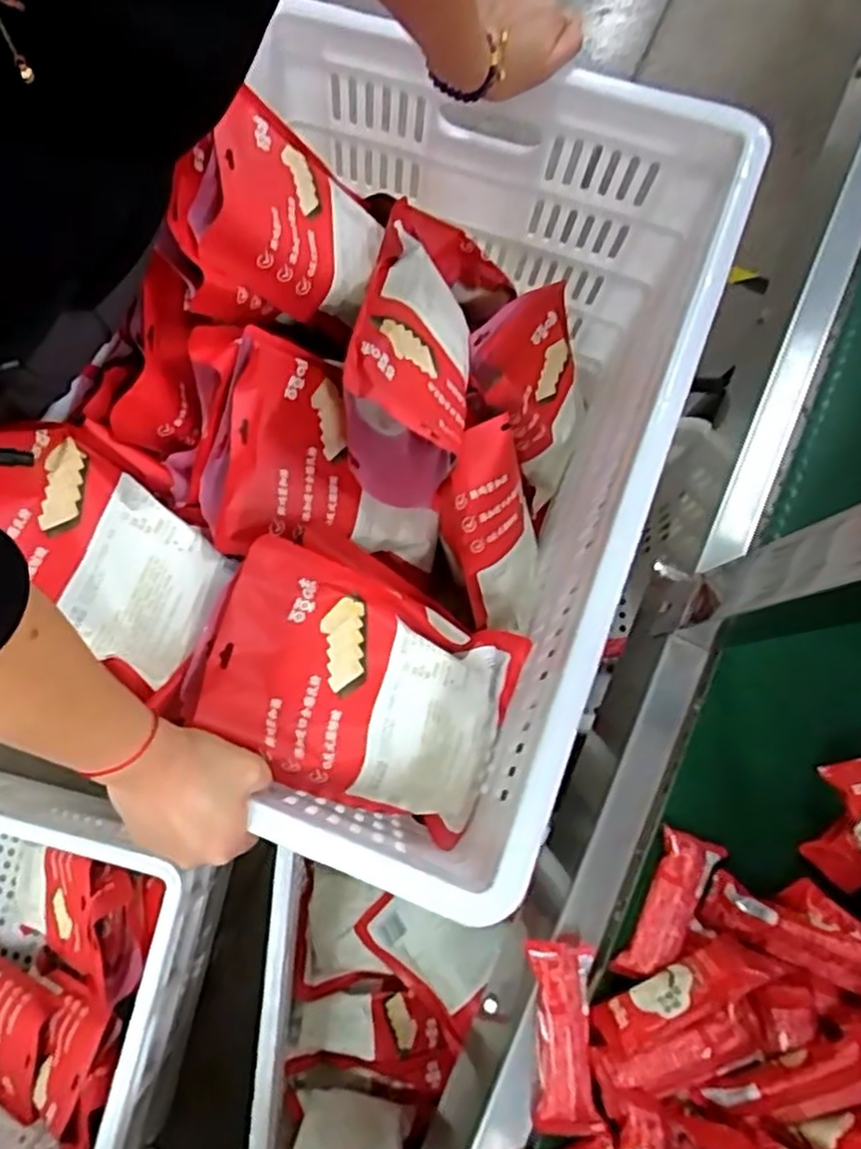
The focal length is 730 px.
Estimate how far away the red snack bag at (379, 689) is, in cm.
59.4
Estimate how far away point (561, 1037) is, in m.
0.583
